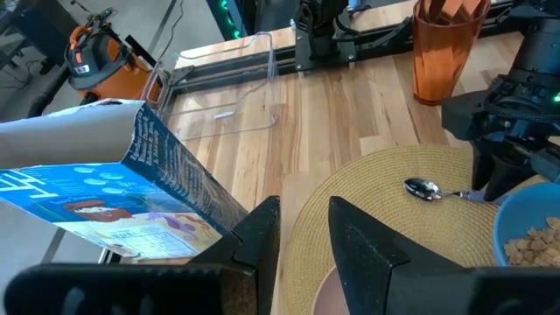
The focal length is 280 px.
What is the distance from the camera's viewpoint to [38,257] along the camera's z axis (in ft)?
5.67

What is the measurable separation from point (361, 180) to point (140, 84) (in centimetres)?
202.1

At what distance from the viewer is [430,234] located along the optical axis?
374mm

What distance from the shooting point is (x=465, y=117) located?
0.29m

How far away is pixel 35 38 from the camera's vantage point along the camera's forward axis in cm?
286.8

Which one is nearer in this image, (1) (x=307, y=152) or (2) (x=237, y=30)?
(1) (x=307, y=152)

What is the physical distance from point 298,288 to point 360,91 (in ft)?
1.24

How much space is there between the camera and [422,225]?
1.256 ft

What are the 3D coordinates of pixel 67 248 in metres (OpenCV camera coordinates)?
(-1.309, 0.546, 1.712)

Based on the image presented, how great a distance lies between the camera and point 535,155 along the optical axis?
10.74 inches

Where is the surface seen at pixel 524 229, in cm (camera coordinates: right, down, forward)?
(28.7, 8.3, 33.1)

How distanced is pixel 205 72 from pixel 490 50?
61.2cm

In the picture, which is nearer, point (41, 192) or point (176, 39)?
point (41, 192)

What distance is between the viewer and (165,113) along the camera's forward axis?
65.9cm

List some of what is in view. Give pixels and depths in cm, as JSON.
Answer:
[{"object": "blue printed carton", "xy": [131, 192], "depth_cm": 26.1}]

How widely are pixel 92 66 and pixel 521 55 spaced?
2171 mm

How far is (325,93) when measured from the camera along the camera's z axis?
0.58 metres

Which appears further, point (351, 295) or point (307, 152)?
point (307, 152)
